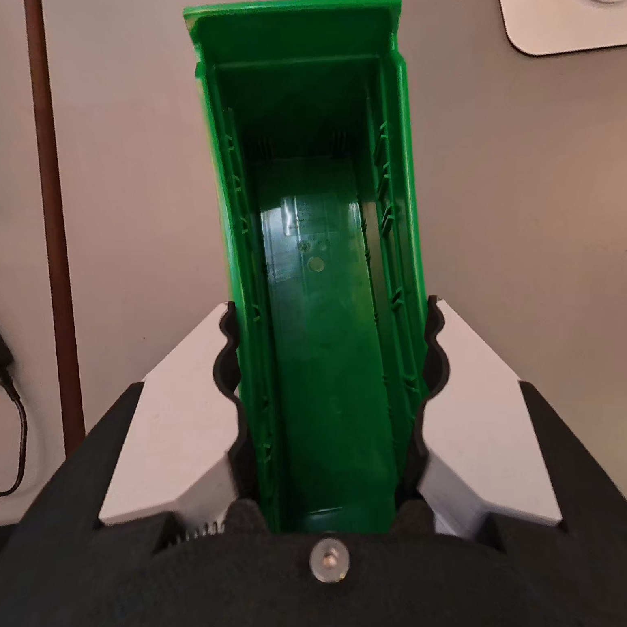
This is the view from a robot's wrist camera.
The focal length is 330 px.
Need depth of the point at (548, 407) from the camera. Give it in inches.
3.0 inches
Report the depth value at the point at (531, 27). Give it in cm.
33.1 centimetres
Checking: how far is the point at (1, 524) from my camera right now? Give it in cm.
28.3 centimetres
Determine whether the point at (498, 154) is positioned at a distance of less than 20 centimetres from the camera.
No
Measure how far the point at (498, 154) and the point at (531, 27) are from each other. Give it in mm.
136 millimetres
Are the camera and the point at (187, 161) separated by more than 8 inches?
Yes
